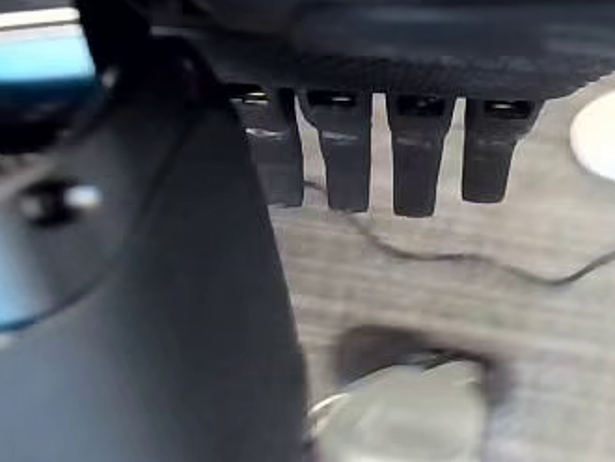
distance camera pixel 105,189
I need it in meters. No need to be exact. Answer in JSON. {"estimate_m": 0.05}
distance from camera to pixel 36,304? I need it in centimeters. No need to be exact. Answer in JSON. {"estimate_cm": 5}
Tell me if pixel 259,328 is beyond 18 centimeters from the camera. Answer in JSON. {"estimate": false}
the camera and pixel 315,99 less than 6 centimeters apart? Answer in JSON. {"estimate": false}
